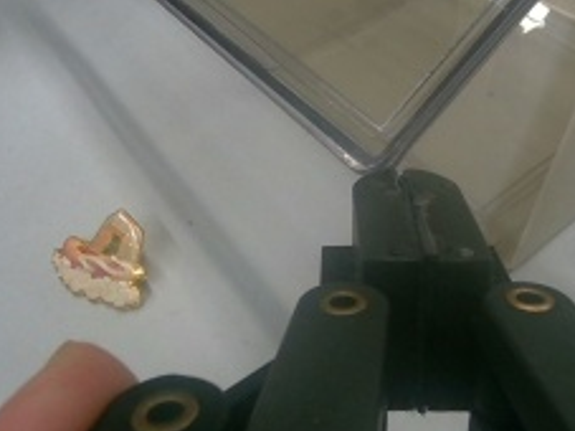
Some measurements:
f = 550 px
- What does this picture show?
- A dark gripper is over a white surface with a small gold and pink trinket on the left, a clear plastic box at the top right and a fingertip at the bottom left.
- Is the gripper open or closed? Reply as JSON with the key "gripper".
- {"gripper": "closed"}
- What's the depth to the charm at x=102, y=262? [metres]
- 0.190 m.
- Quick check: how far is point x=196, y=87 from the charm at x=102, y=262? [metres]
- 0.097 m
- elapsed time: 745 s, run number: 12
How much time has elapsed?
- The elapsed time is 745 s.
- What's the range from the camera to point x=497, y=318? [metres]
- About 0.068 m from the camera.
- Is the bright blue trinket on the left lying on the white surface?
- Yes, but it's gold and pink, not blue.
